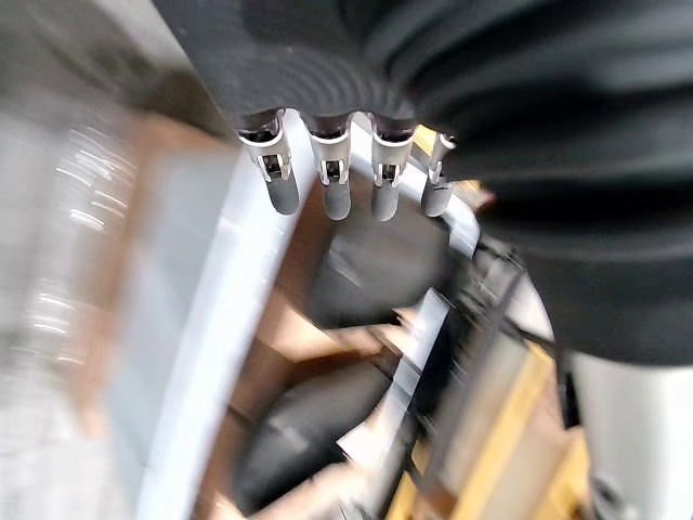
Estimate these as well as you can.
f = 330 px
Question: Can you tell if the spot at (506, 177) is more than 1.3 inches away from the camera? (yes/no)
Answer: Yes

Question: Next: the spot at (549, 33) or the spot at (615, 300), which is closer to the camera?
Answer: The spot at (549, 33)

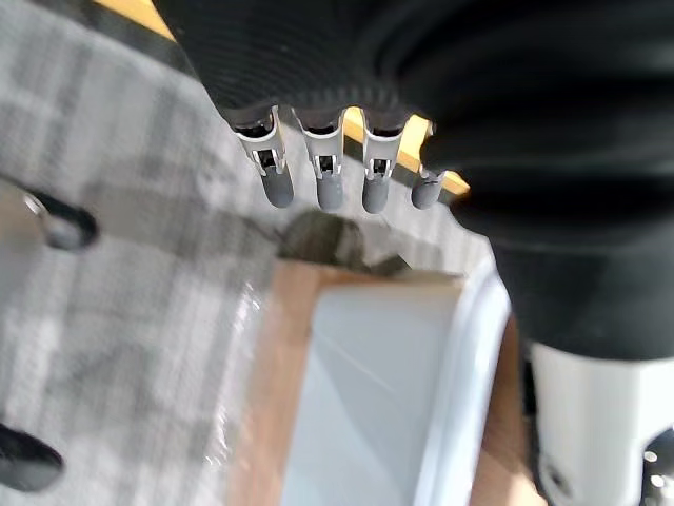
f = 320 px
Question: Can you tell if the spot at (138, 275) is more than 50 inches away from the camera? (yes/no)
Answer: No

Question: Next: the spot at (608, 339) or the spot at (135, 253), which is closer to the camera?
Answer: The spot at (608, 339)

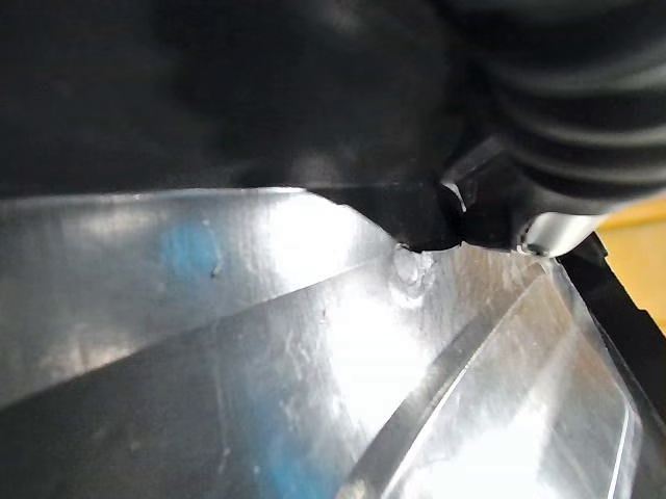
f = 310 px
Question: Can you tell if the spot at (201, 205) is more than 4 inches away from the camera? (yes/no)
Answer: No

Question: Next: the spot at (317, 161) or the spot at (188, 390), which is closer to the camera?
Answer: The spot at (188, 390)

